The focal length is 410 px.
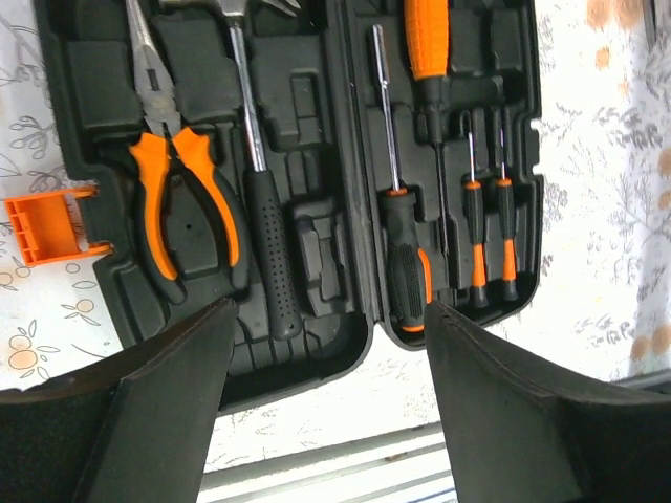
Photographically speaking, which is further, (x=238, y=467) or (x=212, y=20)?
(x=238, y=467)

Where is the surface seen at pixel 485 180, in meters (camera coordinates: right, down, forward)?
(0.110, -0.057, 0.301)

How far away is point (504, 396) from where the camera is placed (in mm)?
80

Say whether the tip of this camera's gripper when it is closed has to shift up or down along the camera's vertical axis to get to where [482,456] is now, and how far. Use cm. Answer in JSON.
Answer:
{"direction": "down", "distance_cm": 2.6}

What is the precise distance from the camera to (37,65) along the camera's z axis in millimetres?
203

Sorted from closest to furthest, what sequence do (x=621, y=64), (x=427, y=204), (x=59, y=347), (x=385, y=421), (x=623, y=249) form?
(x=59, y=347)
(x=427, y=204)
(x=385, y=421)
(x=621, y=64)
(x=623, y=249)

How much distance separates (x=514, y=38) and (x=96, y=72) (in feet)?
0.858

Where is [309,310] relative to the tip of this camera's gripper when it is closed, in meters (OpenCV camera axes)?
(-0.015, 0.016, 0.115)

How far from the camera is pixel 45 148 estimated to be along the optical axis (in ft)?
0.688

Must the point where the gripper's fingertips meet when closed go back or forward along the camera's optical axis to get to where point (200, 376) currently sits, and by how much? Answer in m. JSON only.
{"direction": "back", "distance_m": 0.037}

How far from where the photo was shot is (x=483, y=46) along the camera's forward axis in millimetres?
278

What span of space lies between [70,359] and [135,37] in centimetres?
18.0

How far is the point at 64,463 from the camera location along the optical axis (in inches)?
2.28

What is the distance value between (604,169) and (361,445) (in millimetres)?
334

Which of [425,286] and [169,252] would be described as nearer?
[169,252]

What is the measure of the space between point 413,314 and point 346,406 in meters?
0.094

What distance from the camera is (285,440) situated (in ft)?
0.971

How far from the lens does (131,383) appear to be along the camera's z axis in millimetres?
76

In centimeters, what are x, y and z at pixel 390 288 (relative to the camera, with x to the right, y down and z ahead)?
(3.5, 2.1, 27.6)

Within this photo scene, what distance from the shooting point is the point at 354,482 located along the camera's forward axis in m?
0.327

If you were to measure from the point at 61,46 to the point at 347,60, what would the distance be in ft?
0.465

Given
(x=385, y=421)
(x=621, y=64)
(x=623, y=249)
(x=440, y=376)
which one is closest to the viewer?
(x=440, y=376)

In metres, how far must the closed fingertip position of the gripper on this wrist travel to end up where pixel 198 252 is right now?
0.111

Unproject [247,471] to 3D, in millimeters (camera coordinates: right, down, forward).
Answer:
(-64, 153, 288)

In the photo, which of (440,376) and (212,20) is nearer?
(440,376)

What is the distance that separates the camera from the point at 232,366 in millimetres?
259

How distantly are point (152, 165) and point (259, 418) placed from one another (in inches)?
7.20
